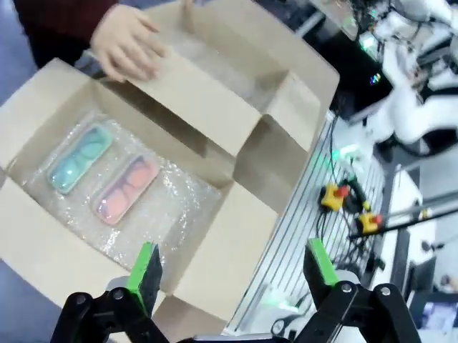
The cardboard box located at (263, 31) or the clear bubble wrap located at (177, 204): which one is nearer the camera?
That's the clear bubble wrap.
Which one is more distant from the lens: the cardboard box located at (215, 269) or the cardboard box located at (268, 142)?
the cardboard box located at (268, 142)
